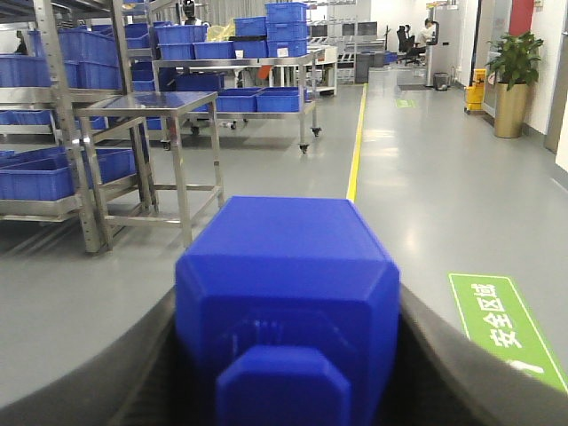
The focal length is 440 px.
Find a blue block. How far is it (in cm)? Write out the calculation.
Pixel: (284, 240)
Edge pixels: (175, 311), (398, 311)
Size in the image = 398 − 175 = 223 px
Physical size ≈ 4.6 cm
Distance from the camera = focal length × physical size / size in the image = 440 × 4.6 / 223 = 9.1 cm
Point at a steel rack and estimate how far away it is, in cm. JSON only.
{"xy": [75, 133], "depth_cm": 214.2}
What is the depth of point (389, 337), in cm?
8.7
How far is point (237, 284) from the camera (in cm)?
8.2
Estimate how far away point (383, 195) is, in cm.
305.9
